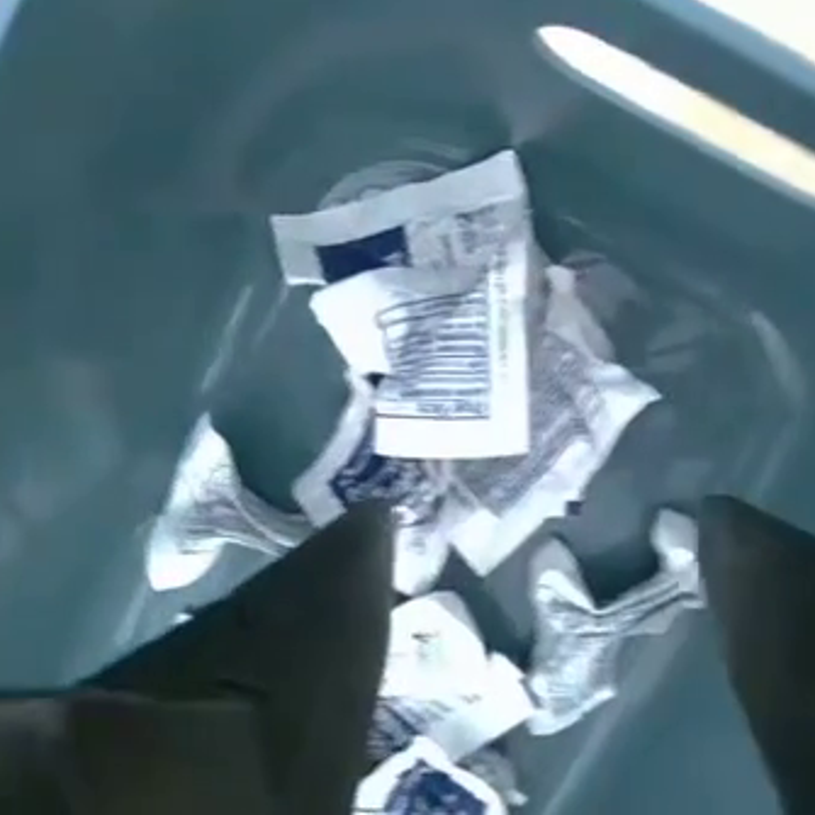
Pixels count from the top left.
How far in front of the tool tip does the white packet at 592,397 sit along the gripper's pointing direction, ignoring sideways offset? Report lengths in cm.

4.2 cm.

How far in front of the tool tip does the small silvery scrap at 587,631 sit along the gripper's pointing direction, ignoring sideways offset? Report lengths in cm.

3.7 cm.

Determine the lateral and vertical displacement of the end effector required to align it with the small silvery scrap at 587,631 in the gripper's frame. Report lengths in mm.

13 mm to the right / 46 mm down.

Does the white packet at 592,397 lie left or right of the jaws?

Right.

